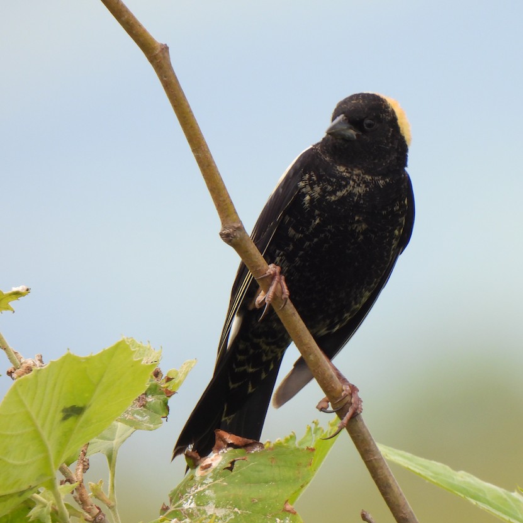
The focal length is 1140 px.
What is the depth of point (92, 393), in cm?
22.7
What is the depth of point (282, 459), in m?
0.252
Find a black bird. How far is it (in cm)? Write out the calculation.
Position in the image: (316, 262)
Endpoints: (207, 452), (397, 105)
Size in the image = √((397 − 207)² + (452 − 105)²) = 396 px
True size ≈ 15.3 cm
Distance from the camera = focal length × true size ÷ size in the image = 1140 × 15.3 ÷ 396 = 44.0 cm
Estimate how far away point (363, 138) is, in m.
0.450
